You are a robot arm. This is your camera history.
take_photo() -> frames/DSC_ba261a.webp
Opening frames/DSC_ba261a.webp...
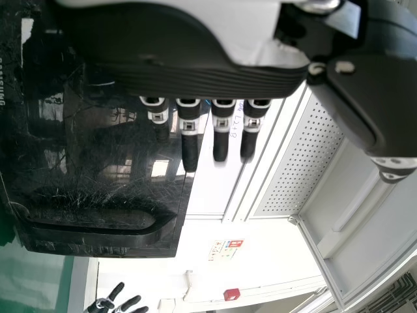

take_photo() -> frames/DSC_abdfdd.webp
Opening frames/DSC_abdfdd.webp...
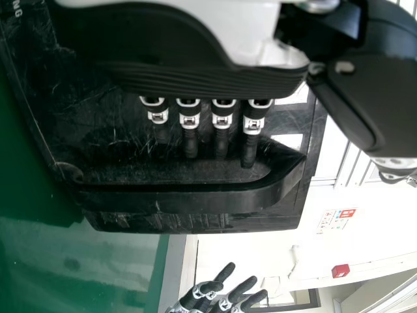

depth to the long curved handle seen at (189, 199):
18.3 cm
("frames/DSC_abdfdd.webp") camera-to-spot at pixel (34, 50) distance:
14.7 cm
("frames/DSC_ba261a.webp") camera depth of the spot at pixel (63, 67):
19.6 cm
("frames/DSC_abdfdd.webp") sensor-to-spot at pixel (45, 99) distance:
17.2 cm
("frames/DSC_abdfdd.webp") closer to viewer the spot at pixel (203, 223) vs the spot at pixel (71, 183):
the spot at pixel (71, 183)
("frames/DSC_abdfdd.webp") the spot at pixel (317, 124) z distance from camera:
18.5 cm
